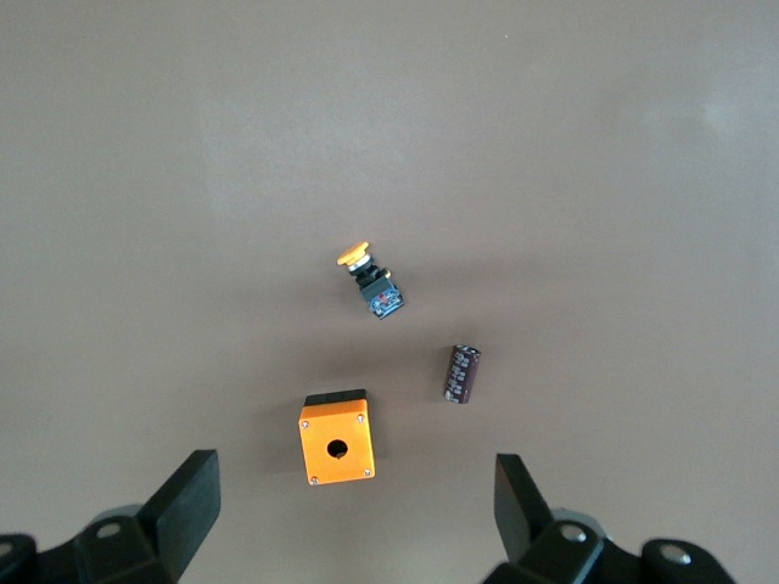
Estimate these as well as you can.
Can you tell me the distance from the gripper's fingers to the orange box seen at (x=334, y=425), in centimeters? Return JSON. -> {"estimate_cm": 34.0}
